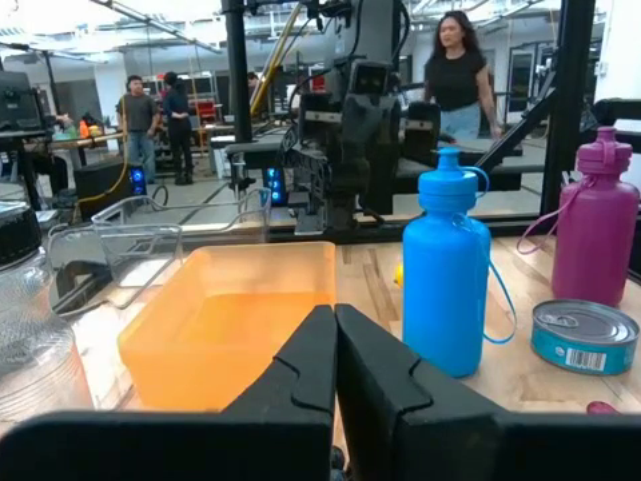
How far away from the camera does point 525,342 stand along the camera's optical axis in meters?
0.44

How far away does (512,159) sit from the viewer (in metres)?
1.09

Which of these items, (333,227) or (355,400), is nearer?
(355,400)

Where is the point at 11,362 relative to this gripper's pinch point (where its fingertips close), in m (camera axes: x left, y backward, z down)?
(0.151, -0.086, 0.038)

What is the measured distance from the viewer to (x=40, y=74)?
4.47 metres

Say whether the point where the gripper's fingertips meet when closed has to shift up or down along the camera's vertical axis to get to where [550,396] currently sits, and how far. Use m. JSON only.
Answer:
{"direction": "down", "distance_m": 0.109}

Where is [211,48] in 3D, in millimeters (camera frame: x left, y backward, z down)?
(1181, -4611, -2070)

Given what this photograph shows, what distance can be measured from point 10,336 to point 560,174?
77.4 centimetres

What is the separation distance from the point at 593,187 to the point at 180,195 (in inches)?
174.41

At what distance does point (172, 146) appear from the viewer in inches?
181.79

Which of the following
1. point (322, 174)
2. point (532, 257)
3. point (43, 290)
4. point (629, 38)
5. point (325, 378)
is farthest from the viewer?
point (629, 38)

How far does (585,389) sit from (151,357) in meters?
0.36

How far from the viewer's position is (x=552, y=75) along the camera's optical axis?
0.69 metres

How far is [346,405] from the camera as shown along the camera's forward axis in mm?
88

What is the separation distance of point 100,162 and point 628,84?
15.701ft

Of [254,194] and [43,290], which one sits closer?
[43,290]

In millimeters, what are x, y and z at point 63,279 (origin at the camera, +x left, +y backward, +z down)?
(385, -621, 59)

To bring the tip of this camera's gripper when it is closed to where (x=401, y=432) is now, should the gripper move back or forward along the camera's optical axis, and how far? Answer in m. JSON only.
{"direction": "back", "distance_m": 0.050}

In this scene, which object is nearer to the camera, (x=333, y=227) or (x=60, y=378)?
(x=60, y=378)

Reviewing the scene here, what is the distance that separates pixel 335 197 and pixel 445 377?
0.69 metres

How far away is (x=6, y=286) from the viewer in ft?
0.62

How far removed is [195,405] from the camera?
361 millimetres

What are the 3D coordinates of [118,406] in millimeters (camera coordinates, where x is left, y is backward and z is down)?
(180, -371, 148)

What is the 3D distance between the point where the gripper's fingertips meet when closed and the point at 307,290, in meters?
0.47

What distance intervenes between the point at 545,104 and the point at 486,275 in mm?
458

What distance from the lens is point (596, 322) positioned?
16.30 inches

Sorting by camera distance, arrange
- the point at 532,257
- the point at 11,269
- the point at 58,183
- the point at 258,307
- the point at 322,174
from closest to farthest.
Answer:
the point at 11,269, the point at 258,307, the point at 532,257, the point at 322,174, the point at 58,183
